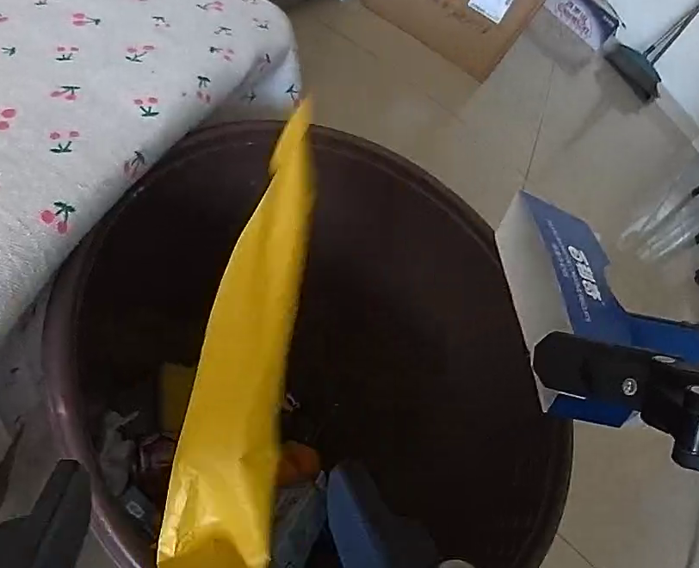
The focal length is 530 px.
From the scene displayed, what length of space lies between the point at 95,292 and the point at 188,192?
0.256 ft

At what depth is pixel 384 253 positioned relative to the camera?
1.116ft

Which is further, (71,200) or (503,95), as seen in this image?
(503,95)

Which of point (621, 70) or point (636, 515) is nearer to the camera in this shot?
point (636, 515)

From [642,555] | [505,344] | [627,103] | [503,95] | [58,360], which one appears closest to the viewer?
[58,360]

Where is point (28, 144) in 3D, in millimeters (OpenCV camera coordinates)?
(-109, -53, 156)

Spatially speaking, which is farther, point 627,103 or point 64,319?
point 627,103

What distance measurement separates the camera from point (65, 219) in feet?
0.492

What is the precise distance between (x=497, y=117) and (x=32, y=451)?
1.067m

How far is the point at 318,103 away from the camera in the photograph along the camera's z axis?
0.743 m

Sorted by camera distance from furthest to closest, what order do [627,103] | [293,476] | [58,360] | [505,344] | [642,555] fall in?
[627,103] > [642,555] > [293,476] > [505,344] > [58,360]

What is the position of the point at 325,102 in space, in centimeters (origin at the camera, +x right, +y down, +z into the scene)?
(-2.5, -26.8, 75.3)

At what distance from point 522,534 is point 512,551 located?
10 millimetres

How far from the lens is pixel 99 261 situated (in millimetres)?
175

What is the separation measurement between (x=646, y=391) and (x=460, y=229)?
7.30 inches

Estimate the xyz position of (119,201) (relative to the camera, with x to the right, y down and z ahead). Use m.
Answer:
(-0.084, -0.032, 0.183)

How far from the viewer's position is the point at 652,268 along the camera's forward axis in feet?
3.683

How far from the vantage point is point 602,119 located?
1541 millimetres

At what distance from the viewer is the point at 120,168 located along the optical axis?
17.1cm

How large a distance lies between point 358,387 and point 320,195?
0.557 feet

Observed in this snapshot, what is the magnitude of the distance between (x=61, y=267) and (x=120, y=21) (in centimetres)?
14.1

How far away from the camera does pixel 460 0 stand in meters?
1.001

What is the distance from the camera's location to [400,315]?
1.187ft
